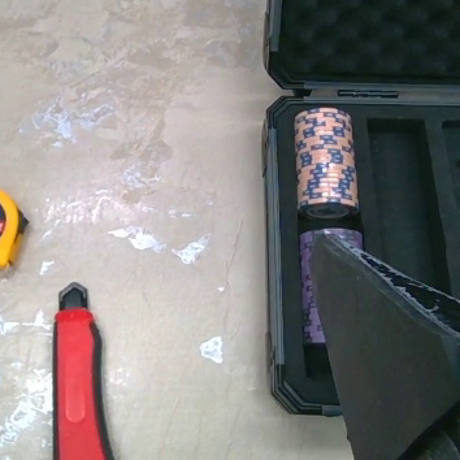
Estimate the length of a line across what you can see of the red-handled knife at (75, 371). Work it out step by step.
Real span ≈ 3.0 cm
Endpoints: (54, 372), (100, 371)
Apparent span = √((100 - 54)² + (372 - 371)²) = 46 px
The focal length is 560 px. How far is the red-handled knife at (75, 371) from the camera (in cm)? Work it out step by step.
Distance = focal length · real span / apparent span = 560 · 3.0 / 46 = 36.5 cm
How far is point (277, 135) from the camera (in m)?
0.395
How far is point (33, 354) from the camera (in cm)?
39.0
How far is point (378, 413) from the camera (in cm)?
10.1
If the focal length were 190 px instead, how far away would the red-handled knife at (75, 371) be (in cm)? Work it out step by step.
Distance = focal length · real span / apparent span = 190 · 3.0 / 46 = 12.4 cm
